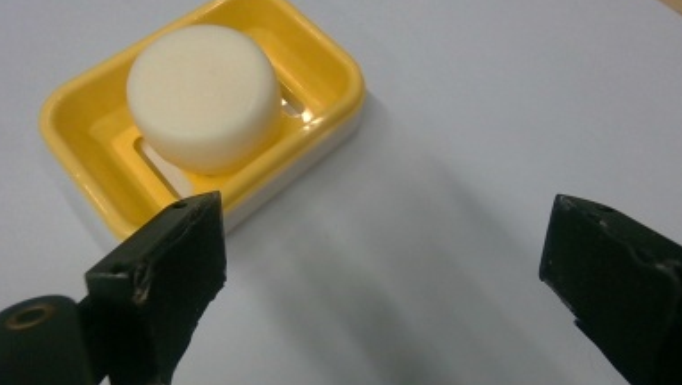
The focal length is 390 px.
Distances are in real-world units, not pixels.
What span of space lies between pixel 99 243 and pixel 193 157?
0.07 meters

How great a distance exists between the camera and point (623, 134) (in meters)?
0.22

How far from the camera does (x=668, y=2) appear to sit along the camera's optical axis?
0.27 m

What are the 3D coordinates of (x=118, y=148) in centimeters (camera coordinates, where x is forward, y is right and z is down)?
(18.9, -10.8, -2.1)

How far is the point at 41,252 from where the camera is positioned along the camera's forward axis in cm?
17.9

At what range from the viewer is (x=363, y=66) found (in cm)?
23.0

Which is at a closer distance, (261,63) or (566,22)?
(261,63)

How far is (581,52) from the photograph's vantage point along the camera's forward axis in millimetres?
244

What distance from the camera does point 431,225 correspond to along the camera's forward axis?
19.5cm

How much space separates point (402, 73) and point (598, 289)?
179 mm

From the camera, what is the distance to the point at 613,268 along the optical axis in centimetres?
7.1

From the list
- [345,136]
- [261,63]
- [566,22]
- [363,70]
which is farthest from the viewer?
[566,22]

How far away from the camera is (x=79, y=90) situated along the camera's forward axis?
17.3 centimetres

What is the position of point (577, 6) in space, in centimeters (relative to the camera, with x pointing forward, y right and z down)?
(25.9, 16.0, -12.6)

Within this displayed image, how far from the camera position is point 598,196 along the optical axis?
0.21 m

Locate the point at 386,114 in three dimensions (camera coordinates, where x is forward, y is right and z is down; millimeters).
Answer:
(218, 26, -44)

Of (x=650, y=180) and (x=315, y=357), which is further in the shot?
(x=650, y=180)

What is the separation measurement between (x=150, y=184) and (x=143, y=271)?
0.441 ft

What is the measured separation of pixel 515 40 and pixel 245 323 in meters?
0.23

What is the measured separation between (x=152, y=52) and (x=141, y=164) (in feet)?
0.17

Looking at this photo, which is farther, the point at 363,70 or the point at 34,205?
the point at 363,70

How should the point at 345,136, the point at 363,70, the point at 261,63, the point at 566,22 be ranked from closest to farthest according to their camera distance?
the point at 261,63 < the point at 345,136 < the point at 363,70 < the point at 566,22
